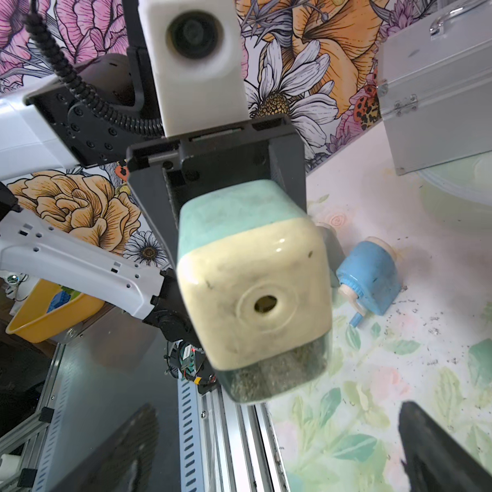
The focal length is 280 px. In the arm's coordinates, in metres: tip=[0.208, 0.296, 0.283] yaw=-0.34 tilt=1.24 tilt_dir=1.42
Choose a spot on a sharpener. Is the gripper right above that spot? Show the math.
Sharpener: pixel (253, 289)
Where the gripper would land: (412, 483)
Offset right in the image: about 0.006 m (measured in the arm's xy plane; from this camera angle, the point appears left of the landing spot)
Offset up in the image: about 0.028 m
Image right, in the arm's axes = (cos(yaw), sin(yaw)) = (cos(-0.34), sin(-0.34)) = (0.943, -0.333)
Image up, in the arm's axes = (-sin(yaw), cos(yaw)) = (0.333, 0.943)
Move = offset right * image right + offset up * image up = 0.006 * (0.943, -0.333) + 0.028 * (0.333, 0.943) = (0.015, 0.024) m
New position = tip + move = (0.208, 0.296) + (0.015, 0.024) = (0.223, 0.320) m
Distance to move = sqrt(0.015^2 + 0.024^2) = 0.028 m
Lined up (within 0.02 m)? 0.028 >= 0.02, so no
